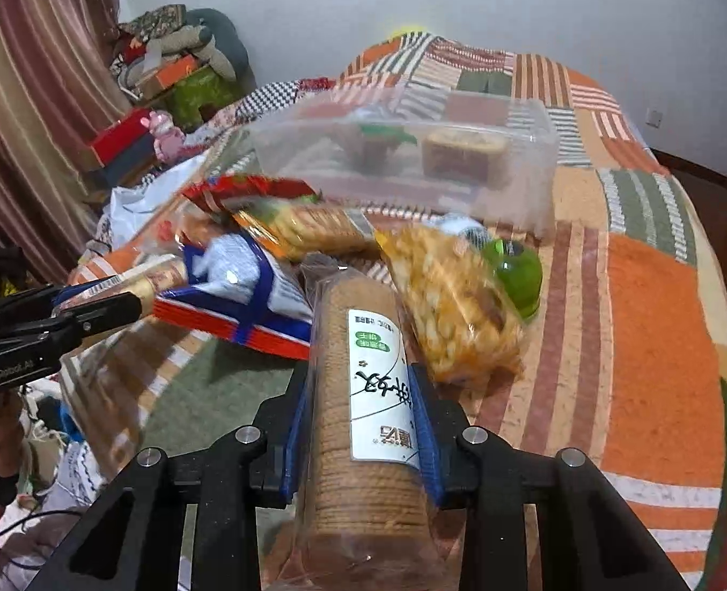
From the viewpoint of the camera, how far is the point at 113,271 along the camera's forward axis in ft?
1.055

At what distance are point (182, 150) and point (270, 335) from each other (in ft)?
3.560

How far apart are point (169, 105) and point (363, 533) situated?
70.05 inches

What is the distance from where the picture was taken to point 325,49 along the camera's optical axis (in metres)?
1.299

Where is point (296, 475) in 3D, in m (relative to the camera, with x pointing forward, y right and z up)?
(0.072, -0.016, -0.045)

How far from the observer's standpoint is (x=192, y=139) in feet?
3.126

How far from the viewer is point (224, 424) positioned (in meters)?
0.152

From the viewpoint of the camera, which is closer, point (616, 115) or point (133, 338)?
point (133, 338)

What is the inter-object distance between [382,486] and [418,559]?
0.023 meters

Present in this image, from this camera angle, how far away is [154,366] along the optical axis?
18.8 cm

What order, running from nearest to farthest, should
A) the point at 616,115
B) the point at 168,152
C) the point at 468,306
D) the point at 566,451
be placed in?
the point at 566,451 < the point at 468,306 < the point at 616,115 < the point at 168,152

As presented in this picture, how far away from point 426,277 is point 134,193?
2.745 ft

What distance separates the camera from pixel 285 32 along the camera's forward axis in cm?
124.1

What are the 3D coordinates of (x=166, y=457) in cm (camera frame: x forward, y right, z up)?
(6.6, -5.0, -4.2)

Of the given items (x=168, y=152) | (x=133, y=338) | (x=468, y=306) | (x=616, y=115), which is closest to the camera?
(x=468, y=306)

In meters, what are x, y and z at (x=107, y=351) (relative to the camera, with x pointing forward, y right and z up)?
(0.206, -0.206, -0.046)

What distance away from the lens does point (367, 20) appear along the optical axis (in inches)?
44.75

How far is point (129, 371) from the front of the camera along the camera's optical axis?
18.9 cm

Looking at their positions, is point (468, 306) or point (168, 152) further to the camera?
point (168, 152)

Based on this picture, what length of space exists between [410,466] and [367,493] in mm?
14

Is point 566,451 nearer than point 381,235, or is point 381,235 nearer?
point 566,451

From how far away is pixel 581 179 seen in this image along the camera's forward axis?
254 millimetres
